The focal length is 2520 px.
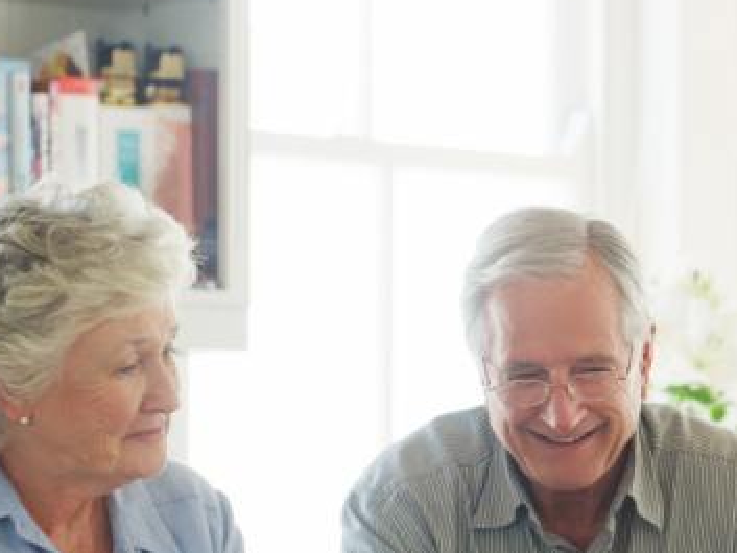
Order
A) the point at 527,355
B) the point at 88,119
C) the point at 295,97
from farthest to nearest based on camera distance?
the point at 295,97 → the point at 88,119 → the point at 527,355

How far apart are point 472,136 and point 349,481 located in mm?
746

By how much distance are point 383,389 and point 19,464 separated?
6.25ft

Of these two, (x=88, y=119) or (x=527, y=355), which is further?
(x=88, y=119)

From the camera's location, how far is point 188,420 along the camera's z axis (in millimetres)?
4510

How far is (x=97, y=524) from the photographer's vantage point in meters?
2.96

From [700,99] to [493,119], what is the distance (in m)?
0.43

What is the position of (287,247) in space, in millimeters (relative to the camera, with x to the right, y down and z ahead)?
(-150, -54, 4692)

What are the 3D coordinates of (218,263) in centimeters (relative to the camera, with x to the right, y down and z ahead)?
(-24, -2, 415)

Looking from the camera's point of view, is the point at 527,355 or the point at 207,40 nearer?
the point at 527,355

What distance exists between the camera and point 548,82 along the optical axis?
508cm

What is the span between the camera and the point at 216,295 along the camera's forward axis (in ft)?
13.5

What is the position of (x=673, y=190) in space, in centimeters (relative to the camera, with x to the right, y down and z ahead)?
(61, -17, 503)

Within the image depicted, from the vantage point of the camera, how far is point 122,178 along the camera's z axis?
13.3ft

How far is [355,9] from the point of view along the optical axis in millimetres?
4811

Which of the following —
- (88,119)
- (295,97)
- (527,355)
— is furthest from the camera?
(295,97)

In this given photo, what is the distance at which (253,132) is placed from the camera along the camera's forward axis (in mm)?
4680

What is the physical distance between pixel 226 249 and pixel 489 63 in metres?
1.06

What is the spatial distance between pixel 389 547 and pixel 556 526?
0.22 m

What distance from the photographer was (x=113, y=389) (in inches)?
114

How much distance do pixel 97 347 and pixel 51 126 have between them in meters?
1.10

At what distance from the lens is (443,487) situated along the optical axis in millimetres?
2946

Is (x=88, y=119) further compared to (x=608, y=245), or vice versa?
(x=88, y=119)
